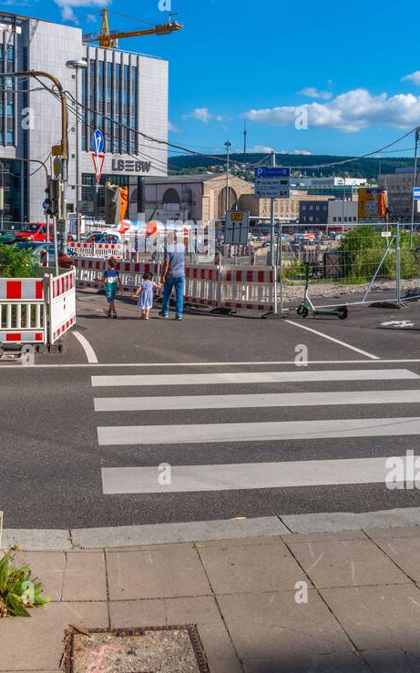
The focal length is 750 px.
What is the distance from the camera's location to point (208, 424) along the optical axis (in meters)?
7.82

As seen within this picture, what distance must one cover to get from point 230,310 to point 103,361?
664 centimetres

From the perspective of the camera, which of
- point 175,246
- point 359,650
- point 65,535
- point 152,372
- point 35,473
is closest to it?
point 359,650

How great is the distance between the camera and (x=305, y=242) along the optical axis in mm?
35222

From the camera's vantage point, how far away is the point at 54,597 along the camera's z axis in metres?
4.21

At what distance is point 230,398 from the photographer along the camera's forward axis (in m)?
8.94

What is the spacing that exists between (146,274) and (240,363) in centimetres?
827

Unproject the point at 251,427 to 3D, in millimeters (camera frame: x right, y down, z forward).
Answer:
(416, 910, 7742)

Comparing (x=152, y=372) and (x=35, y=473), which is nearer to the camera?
(x=35, y=473)

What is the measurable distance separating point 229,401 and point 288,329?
6265 millimetres

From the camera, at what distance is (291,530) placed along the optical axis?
5216 millimetres

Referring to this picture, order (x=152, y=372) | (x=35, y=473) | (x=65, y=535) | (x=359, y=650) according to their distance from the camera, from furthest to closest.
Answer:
(x=152, y=372)
(x=35, y=473)
(x=65, y=535)
(x=359, y=650)

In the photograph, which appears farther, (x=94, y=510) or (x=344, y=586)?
(x=94, y=510)

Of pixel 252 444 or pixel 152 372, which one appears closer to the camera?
pixel 252 444

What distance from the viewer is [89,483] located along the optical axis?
606cm

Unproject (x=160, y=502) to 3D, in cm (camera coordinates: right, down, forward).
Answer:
(-37, 123, 572)

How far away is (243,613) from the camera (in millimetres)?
4100

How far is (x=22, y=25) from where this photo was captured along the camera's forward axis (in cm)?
7657

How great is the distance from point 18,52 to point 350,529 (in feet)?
265

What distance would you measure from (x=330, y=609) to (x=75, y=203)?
119 feet

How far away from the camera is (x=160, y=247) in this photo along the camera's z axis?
29.5m

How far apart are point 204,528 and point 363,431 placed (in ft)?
9.51

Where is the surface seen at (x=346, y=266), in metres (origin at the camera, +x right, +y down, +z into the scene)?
(4.86, -2.54, 27.15)
